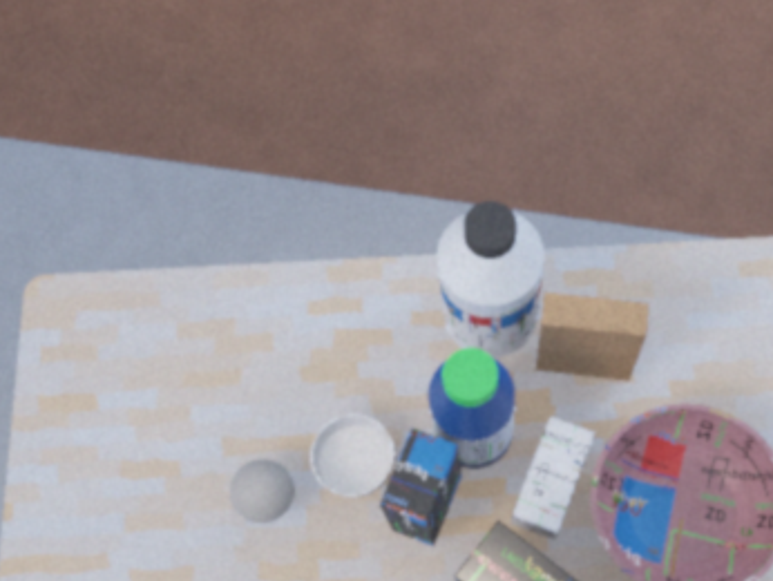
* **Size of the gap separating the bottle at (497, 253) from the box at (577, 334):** 6 millimeters
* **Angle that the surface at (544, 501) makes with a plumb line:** 90°
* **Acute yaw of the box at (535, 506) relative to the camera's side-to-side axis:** 67°
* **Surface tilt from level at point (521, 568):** 0°
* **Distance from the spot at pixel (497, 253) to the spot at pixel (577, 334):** 76 millimeters
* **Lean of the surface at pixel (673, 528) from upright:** 90°
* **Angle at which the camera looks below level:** 67°
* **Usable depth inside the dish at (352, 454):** 16 millimeters
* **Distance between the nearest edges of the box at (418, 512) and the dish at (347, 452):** 13 millimeters
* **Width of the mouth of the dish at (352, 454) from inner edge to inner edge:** 50 millimeters
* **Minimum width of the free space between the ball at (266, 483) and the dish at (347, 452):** 14 millimeters
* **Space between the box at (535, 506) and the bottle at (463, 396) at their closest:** 19 millimeters
